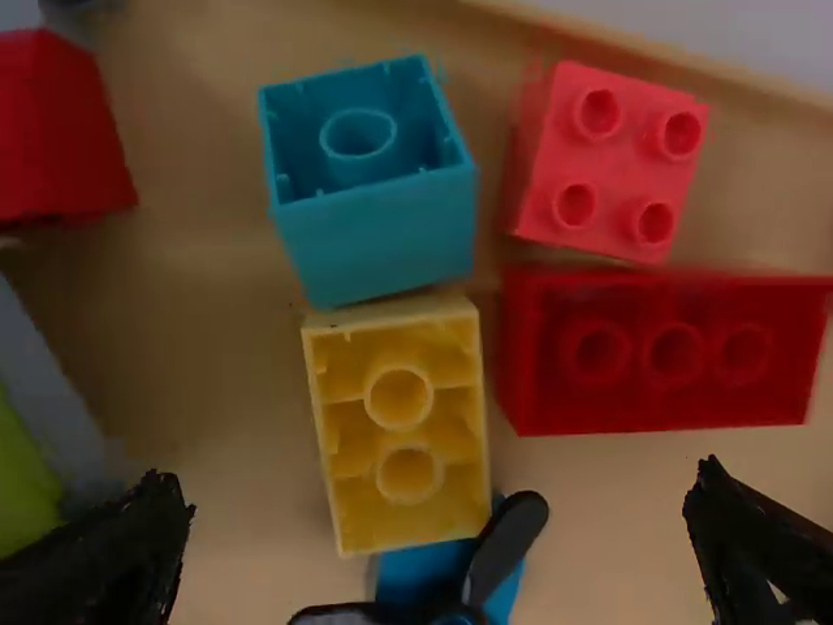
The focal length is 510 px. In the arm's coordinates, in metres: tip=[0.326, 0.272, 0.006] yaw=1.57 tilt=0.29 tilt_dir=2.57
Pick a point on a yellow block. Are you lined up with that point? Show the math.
Yellow block: at (397, 422)
Spot straight below the gripper: (422, 474)
Offset right in the picture: about -0.005 m
Offset up in the picture: about 0.012 m
Picture right, in the arm's axes = (cos(yaw), sin(yaw)) = (cos(1.57), sin(1.57)) = (0.001, 1.000)
Picture up, in the arm's axes = (-sin(yaw), cos(yaw)) = (-1.000, 0.001)
Move = offset right * picture right + offset up * picture up = -0.005 * (0.001, 1.000) + 0.012 * (-1.000, 0.001) = (-0.012, -0.005) m
Goal = tip + move = (0.326, 0.272) + (-0.012, -0.005) = (0.314, 0.267) m
Length of the move = sqrt((-0.012)^2 + (-0.005)^2) = 0.013 m
Lined up (within 0.02 m)? 0.013 < 0.02, so yes
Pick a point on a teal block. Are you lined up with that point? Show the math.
Teal block: at (370, 222)
Spot straight below the gripper: (422, 474)
Offset right in the picture: about -0.010 m
Offset up in the picture: about 0.051 m
Picture right, in the arm's axes = (cos(yaw), sin(yaw)) = (cos(1.57), sin(1.57)) = (0.001, 1.000)
Picture up, in the arm's axes = (-sin(yaw), cos(yaw)) = (-1.000, 0.001)
Move = offset right * picture right + offset up * picture up = -0.010 * (0.001, 1.000) + 0.051 * (-1.000, 0.001) = (-0.051, -0.010) m
Goal = tip + move = (0.326, 0.272) + (-0.051, -0.010) = (0.275, 0.262) m
Length of the move = sqrt((-0.051)^2 + (-0.010)^2) = 0.052 m
Lined up (within 0.02 m)? 0.052 >= 0.02, so no
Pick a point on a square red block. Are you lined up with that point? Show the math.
Square red block: at (608, 164)
Spot straight below the gripper: (422, 474)
Offset right in the picture: about 0.036 m
Offset up in the picture: about 0.061 m
Picture right, in the arm's axes = (cos(yaw), sin(yaw)) = (cos(1.57), sin(1.57)) = (0.001, 1.000)
Picture up, in the arm's axes = (-sin(yaw), cos(yaw)) = (-1.000, 0.001)
Move = offset right * picture right + offset up * picture up = 0.036 * (0.001, 1.000) + 0.061 * (-1.000, 0.001) = (-0.061, 0.036) m
Goal = tip + move = (0.326, 0.272) + (-0.061, 0.036) = (0.265, 0.308) m
Length of the move = sqrt((-0.061)^2 + 0.036^2) = 0.071 m
Lined up (within 0.02 m)? 0.071 >= 0.02, so no
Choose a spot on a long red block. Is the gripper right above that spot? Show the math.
Long red block: at (665, 353)
Spot straight below the gripper: (422, 474)
Offset right in the picture: about 0.053 m
Offset up in the picture: about 0.023 m
Picture right, in the arm's axes = (cos(yaw), sin(yaw)) = (cos(1.57), sin(1.57)) = (0.001, 1.000)
Picture up, in the arm's axes = (-sin(yaw), cos(yaw)) = (-1.000, 0.001)
Move = offset right * picture right + offset up * picture up = 0.053 * (0.001, 1.000) + 0.023 * (-1.000, 0.001) = (-0.023, 0.053) m
Goal = tip + move = (0.326, 0.272) + (-0.023, 0.053) = (0.303, 0.325) m
Length of the move = sqrt((-0.023)^2 + 0.053^2) = 0.058 m
Lined up (within 0.02 m)? 0.058 >= 0.02, so no
